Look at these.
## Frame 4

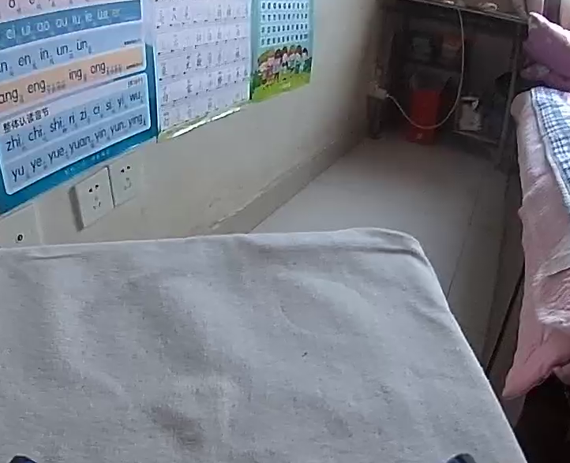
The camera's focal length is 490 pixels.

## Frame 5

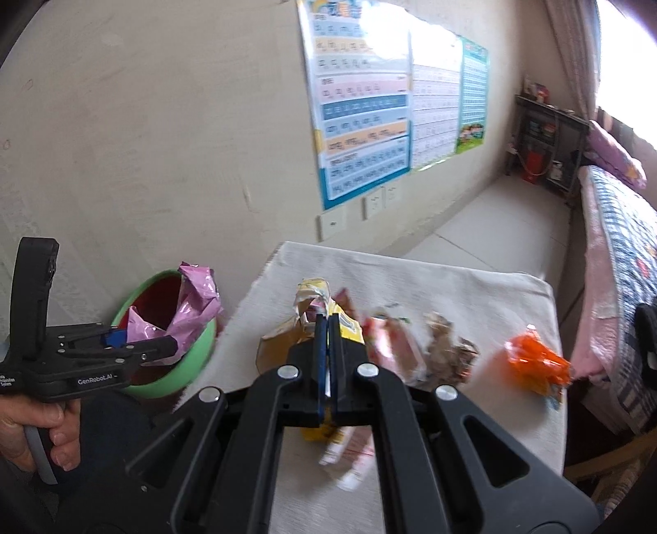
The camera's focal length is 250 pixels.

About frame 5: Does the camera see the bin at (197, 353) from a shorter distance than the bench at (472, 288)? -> yes
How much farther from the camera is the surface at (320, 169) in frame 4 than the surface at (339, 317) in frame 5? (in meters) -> 1.76
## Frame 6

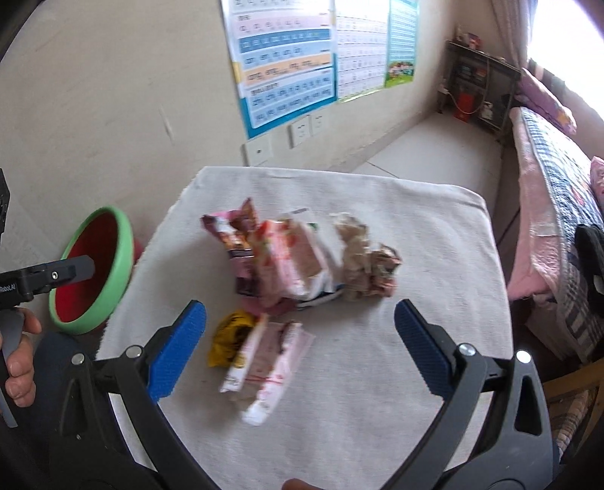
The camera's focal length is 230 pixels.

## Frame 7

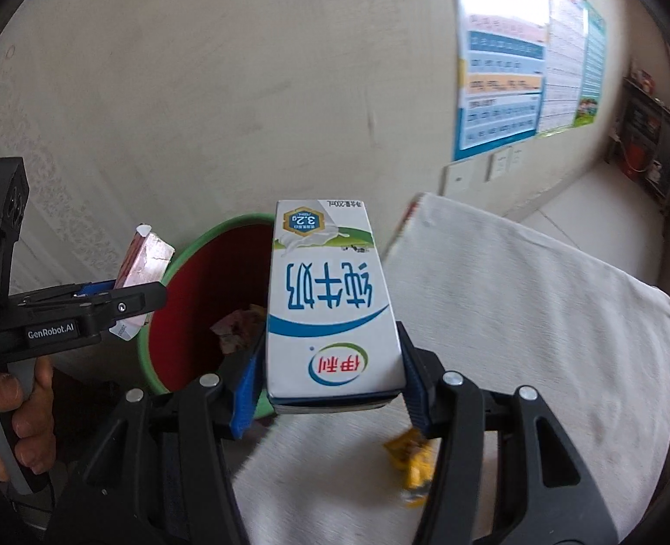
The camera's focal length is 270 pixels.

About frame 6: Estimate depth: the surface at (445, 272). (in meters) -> 0.26
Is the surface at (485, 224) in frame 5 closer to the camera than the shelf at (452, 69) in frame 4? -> yes
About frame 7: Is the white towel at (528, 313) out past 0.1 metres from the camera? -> yes
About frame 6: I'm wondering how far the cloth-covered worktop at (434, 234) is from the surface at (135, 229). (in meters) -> 0.64
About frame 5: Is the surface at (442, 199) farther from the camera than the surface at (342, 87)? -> yes
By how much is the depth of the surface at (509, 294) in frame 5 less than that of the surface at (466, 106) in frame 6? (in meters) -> 1.05
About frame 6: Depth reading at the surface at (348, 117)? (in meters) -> 0.85
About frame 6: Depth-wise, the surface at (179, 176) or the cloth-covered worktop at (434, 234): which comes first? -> cloth-covered worktop at (434, 234)
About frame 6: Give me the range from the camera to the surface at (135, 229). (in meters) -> 0.48
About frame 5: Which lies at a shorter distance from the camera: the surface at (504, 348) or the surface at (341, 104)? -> surface at (504, 348)
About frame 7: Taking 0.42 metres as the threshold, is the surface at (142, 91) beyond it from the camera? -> no
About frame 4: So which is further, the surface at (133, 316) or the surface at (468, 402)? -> surface at (133, 316)
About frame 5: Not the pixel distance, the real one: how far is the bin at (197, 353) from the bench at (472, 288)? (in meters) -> 0.44
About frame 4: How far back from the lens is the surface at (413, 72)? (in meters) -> 2.31
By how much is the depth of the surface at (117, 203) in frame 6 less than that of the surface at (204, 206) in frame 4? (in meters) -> 0.80
